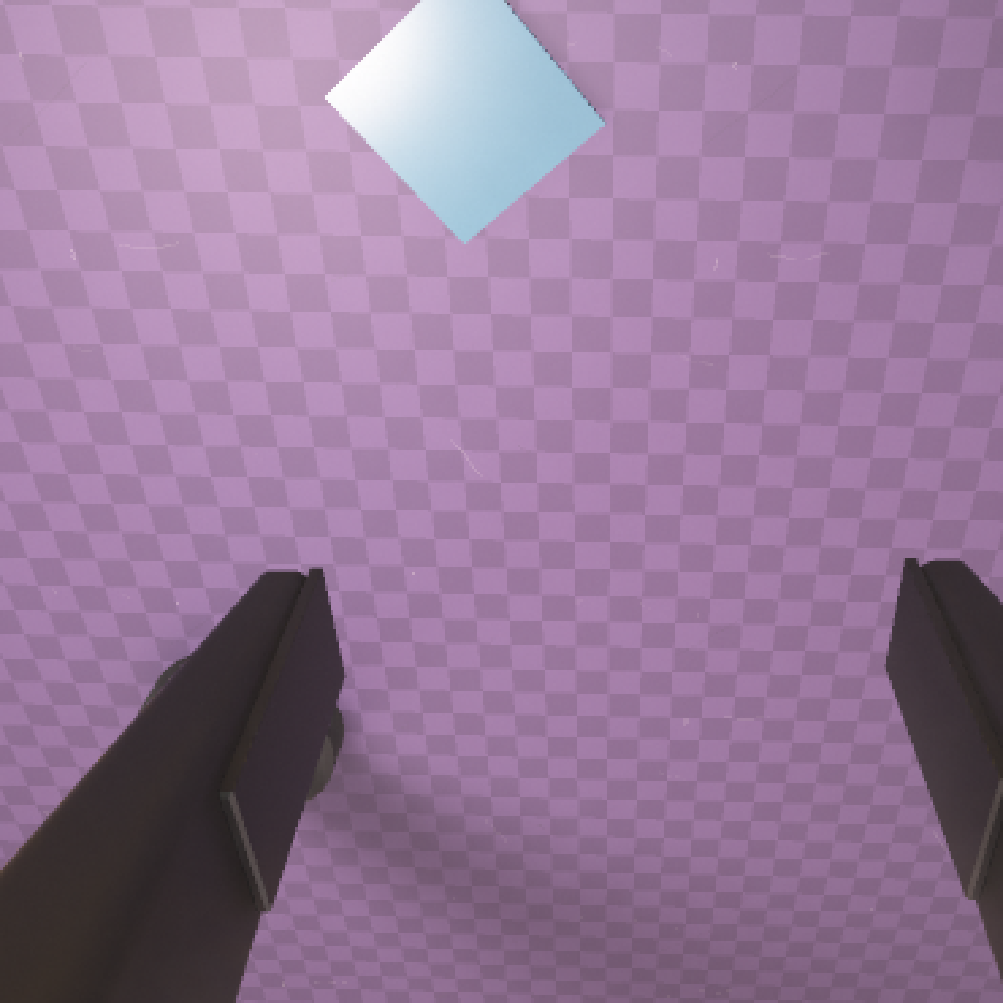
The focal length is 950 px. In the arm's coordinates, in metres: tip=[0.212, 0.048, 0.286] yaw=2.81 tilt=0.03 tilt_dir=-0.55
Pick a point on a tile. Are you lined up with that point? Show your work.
Tile: at (464, 104)
Spot straight below the gripper: (627, 144)
Error right in the image ≈ -0.052 m
Error up in the image ≈ 0.014 m
Image right, in the arm's axes = (cos(yaw), sin(yaw)) = (cos(2.81), sin(2.81)) = (-0.946, 0.326)
Image up, in the arm's axes = (-sin(yaw), cos(yaw)) = (-0.326, -0.946)
Move = error right × image right + error up × image up = -0.052 × (-0.946, 0.326) + 0.014 × (-0.326, -0.946) = (0.045, -0.030) m
New position = tip + move = (0.212, 0.048) + (0.045, -0.030) = (0.257, 0.018) m
Distance to move = √(0.045² + (-0.030)²) = 0.054 m
Lined up (within 0.02 m)? 0.054 ≥ 0.02, so no
